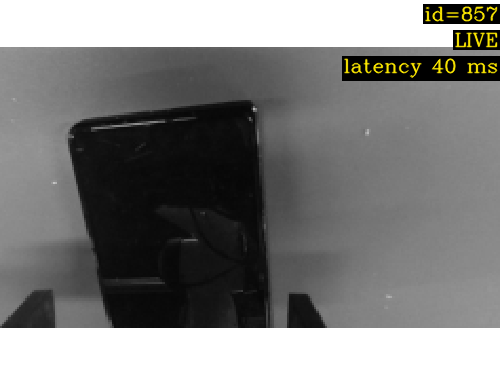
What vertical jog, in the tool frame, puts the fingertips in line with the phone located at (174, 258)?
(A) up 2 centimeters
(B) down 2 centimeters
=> A
